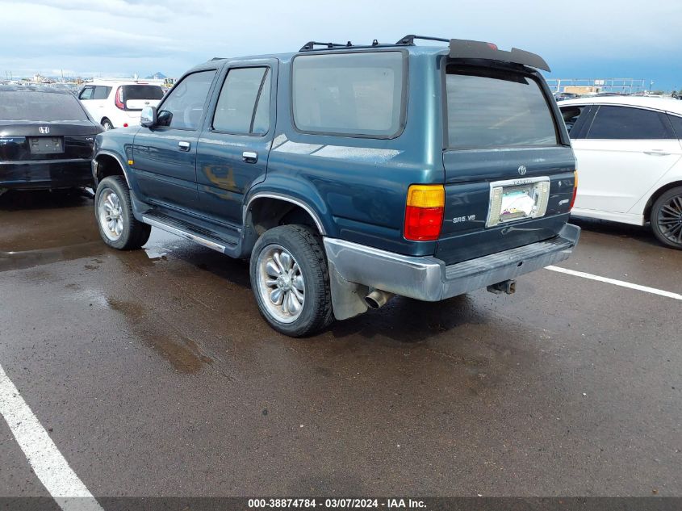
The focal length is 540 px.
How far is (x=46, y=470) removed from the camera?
2525mm

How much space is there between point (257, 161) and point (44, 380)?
1959 mm

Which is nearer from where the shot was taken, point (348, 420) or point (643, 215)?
point (348, 420)

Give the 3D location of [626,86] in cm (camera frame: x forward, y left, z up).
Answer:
(2175, -1153, 681)

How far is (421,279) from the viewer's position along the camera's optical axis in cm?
300

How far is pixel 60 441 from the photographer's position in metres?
2.73

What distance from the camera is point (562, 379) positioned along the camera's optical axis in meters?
3.42

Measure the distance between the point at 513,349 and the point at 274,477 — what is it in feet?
6.66

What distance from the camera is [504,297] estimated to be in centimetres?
475

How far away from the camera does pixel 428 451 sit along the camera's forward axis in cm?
271

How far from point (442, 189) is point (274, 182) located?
4.14 feet

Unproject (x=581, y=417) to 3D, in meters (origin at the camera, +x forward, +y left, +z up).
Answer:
(3.02, -1.35, -0.91)

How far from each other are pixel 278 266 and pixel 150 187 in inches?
78.9

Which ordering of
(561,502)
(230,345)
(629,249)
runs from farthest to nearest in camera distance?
(629,249) > (230,345) > (561,502)

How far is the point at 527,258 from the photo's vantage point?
11.8 ft

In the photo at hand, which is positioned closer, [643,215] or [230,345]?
[230,345]

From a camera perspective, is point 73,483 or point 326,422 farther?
point 326,422

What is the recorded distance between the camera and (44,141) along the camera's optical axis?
7.31m

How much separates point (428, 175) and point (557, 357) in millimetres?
1713

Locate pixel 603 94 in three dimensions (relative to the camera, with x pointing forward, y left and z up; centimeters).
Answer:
(823, -400, 245)

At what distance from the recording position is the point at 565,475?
2562 millimetres

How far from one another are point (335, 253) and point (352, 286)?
0.91ft

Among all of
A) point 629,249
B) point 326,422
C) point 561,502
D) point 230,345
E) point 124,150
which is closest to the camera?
point 561,502
